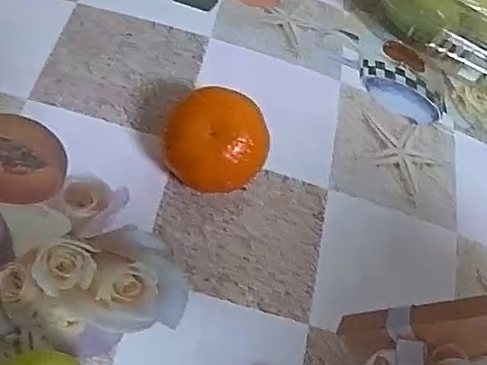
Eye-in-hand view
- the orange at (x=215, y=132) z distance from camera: 19.6cm
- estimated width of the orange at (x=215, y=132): 3.9cm
